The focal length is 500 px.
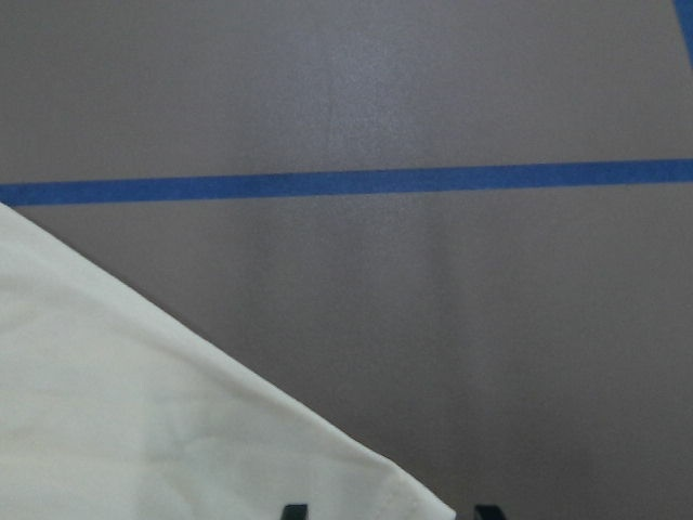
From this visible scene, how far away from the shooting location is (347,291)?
0.613 ft

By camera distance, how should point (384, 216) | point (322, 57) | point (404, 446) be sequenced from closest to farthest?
point (404, 446)
point (384, 216)
point (322, 57)

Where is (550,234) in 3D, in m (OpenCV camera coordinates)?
(0.077, -0.009, 0.191)

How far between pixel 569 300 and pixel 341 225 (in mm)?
89

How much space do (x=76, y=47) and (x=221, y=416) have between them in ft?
0.582

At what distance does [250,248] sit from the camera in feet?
0.634

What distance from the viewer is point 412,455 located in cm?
16.9

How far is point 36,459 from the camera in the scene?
0.172 m

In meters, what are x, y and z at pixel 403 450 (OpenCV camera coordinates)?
(0.019, 0.065, 0.170)

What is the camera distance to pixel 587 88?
0.689ft

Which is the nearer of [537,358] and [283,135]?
[537,358]

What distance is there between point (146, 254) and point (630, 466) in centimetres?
18.8

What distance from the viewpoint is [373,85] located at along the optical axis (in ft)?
0.702

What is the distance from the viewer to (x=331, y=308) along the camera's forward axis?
0.185 m

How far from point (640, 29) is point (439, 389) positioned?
0.180 metres

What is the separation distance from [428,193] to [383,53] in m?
0.069

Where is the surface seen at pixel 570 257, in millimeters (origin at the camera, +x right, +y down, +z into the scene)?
(83, 0, 188)

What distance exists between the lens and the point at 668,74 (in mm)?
211

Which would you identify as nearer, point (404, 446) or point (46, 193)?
point (404, 446)

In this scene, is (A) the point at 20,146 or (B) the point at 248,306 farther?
(A) the point at 20,146

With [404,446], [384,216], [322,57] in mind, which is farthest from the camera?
[322,57]

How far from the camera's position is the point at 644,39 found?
21.7 cm

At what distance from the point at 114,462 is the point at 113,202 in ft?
0.322
